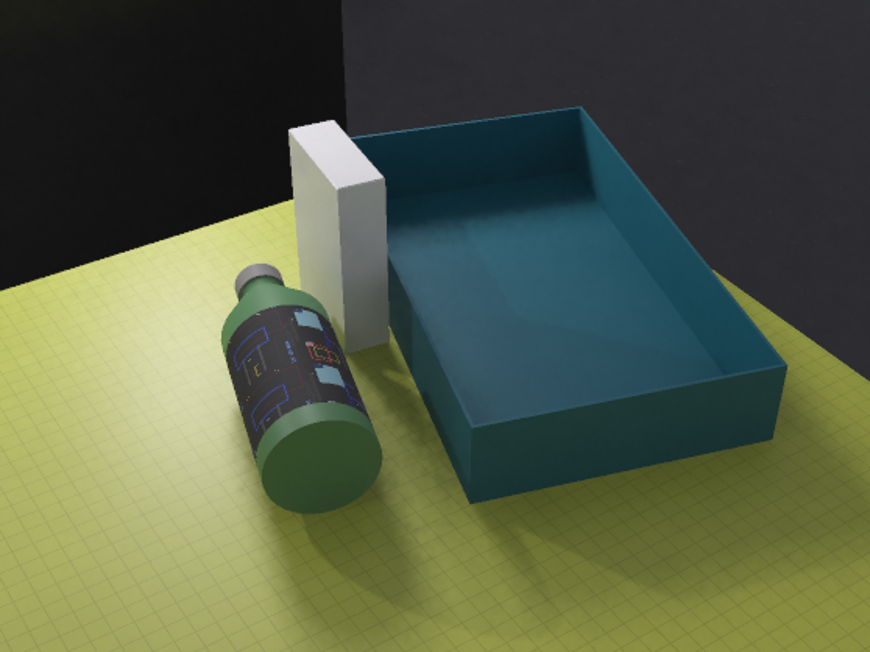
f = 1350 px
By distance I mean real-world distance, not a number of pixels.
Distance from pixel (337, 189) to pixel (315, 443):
15.5 cm
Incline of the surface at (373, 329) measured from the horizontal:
90°
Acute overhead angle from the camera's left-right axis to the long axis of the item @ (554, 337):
74°
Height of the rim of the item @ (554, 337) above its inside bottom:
5.3 cm
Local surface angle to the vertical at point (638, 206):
0°
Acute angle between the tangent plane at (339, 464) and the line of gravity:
0°
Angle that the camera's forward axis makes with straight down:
53°
